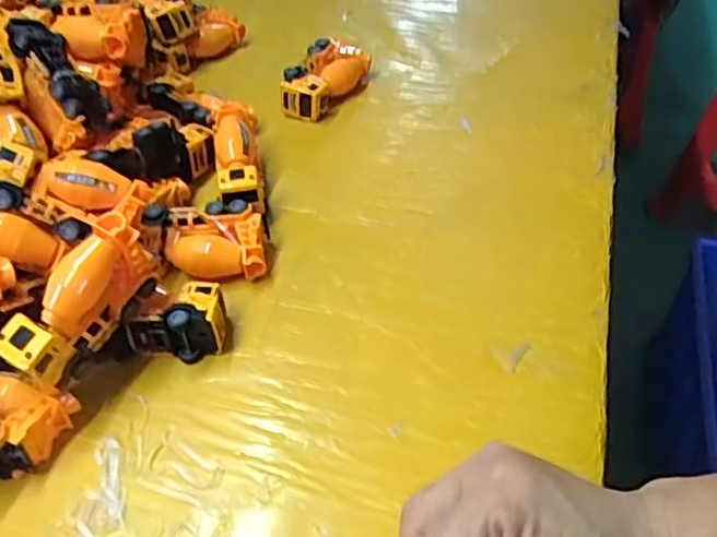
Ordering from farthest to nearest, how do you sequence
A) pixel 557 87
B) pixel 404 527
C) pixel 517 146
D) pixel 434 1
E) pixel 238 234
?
1. pixel 434 1
2. pixel 557 87
3. pixel 517 146
4. pixel 238 234
5. pixel 404 527

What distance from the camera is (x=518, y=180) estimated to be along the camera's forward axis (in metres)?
0.57

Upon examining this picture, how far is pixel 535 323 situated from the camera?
0.46 meters

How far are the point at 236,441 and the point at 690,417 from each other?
1.18m

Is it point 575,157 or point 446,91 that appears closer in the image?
point 575,157

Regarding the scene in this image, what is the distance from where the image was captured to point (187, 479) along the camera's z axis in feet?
1.28

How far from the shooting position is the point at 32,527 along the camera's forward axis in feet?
1.22

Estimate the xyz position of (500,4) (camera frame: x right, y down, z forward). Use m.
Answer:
(0.172, -0.322, 0.814)

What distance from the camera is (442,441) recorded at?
1.309 feet

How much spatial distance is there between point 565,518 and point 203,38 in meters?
0.64

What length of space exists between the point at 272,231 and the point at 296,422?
0.18 m

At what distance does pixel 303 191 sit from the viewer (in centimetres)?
57.0

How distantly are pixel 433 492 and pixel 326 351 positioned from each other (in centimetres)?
14.5

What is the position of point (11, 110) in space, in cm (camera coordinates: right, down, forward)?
(-25.5, -11.6, 49.1)

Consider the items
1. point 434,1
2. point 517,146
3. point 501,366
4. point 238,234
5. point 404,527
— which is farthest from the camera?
point 434,1

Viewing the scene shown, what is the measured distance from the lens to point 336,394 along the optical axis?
42.4cm

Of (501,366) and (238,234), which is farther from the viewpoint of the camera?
(238,234)

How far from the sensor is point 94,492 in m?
0.37

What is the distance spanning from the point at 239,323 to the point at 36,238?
0.15 m

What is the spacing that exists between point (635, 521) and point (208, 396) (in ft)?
0.85

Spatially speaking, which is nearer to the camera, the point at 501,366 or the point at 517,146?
the point at 501,366

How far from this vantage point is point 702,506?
0.32m

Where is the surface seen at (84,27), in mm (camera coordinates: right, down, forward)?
(-221, -195, 540)
